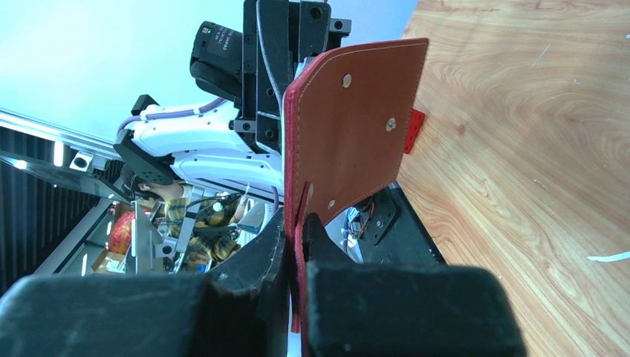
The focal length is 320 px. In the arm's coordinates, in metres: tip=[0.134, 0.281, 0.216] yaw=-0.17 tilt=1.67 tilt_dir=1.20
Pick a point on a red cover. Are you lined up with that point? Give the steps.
Red cover: at (342, 146)
Going straight down, the gripper lands at: (599, 311)
Gap right in the image ≈ 0.034 m (measured parallel to the ground, though from here the point appears left of the landing spot)
Gap up in the image ≈ 0.015 m
Image right, in the arm's axes = (cos(yaw), sin(yaw)) = (cos(-0.17), sin(-0.17)) = (0.986, -0.169)
Image up, in the arm's axes = (-sin(yaw), cos(yaw)) = (0.169, 0.986)
Move = gap right × image right + gap up × image up = 0.034 × (0.986, -0.169) + 0.015 × (0.169, 0.986) = (0.036, 0.009) m
Target = tip + move = (0.134, 0.281) + (0.036, 0.009) = (0.170, 0.290) m
Distance to move = √(0.036² + 0.009²) = 0.037 m
Lined up (within 0.02 m)? 0.037 ≥ 0.02, so no
